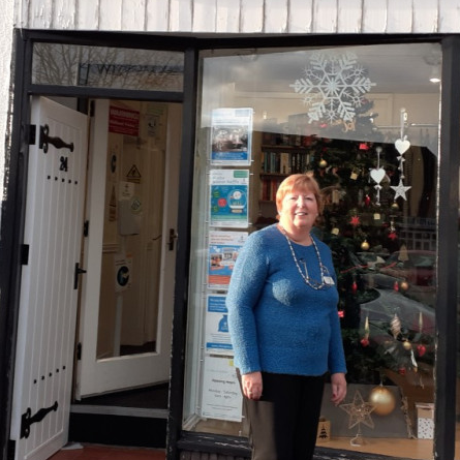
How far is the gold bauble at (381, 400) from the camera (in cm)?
406.6
